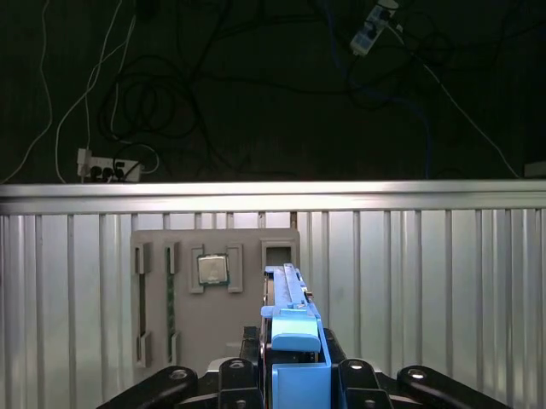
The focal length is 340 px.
deeper object, the spot at column 509, row 295 vs the disk near column 285, row 285: the spot at column 509, row 295
depth of the spot at column 398, row 24: 124 cm
the spot at column 386, row 127 depth estimate: 126 cm
the spot at column 209, row 56 z distance from camera: 124 cm
nearer to lens (the spot at column 84, row 187 / the spot at column 404, row 39): the spot at column 84, row 187
